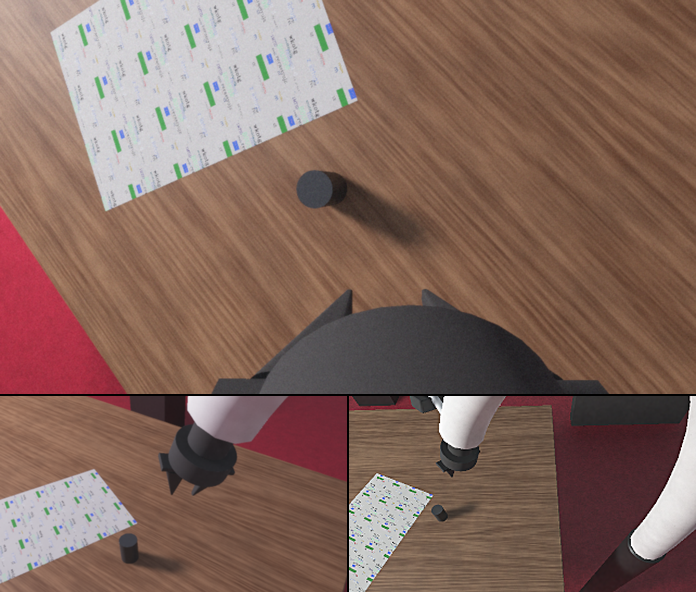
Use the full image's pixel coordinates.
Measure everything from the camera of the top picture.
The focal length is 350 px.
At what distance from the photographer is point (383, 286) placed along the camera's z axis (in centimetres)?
30.4

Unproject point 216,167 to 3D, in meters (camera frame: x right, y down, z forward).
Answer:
(-0.128, -0.029, 0.343)

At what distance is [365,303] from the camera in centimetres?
30.9

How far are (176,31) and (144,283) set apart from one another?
0.26 meters

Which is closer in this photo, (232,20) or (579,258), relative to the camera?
(579,258)

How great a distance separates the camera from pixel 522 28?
0.27 m

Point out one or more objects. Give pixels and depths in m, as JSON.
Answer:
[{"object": "cylinder", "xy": [321, 189], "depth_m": 0.270}]

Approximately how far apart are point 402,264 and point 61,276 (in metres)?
0.39

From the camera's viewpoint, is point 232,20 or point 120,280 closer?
point 232,20

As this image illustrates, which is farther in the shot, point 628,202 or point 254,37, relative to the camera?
point 254,37

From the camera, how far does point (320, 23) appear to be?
0.31 metres

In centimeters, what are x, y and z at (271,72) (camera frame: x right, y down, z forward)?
(-7.0, -11.5, 32.4)

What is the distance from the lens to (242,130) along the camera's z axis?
33.4 centimetres

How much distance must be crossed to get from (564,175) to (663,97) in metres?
0.08

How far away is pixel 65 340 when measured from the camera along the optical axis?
1.48 metres

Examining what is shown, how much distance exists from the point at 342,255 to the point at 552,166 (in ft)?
0.60

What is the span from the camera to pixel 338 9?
30.6 centimetres

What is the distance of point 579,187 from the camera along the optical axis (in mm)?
263
